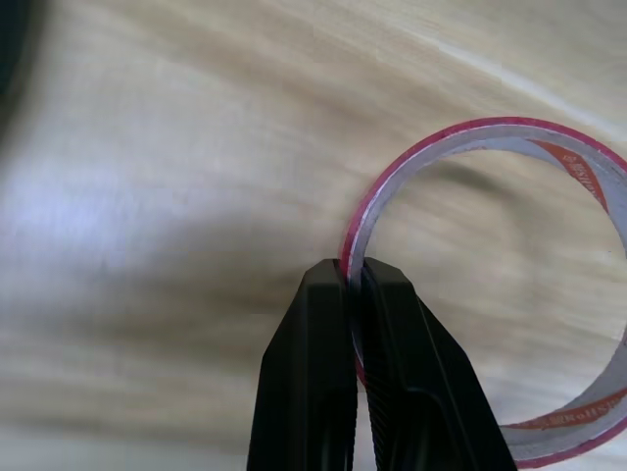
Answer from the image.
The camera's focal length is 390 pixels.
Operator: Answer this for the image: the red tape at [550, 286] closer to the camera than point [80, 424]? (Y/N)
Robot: N
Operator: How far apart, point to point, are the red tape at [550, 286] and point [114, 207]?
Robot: roughly 140mm
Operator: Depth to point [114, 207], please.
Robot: roughly 96mm
